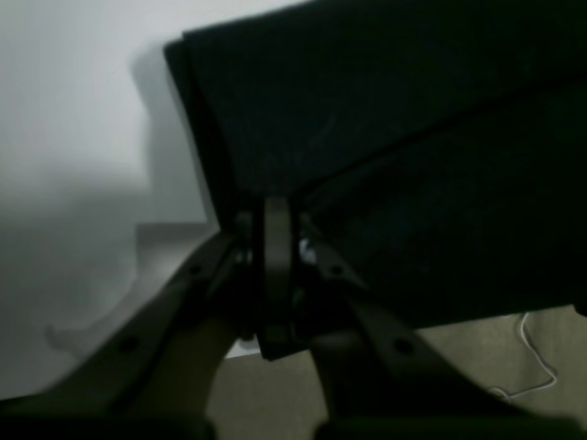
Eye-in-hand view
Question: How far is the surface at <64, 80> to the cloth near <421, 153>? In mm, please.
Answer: Approximately 182 mm.

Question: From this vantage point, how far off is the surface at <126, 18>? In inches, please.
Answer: Its depth is about 5.8 in.

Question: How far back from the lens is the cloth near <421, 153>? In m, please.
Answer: Roughly 0.175 m from the viewpoint.

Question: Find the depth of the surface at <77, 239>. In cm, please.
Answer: The camera is 18.1 cm from the surface at <77, 239>.

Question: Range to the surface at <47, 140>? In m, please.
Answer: 0.164 m or so.

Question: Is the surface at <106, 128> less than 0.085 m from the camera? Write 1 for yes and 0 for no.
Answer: 0

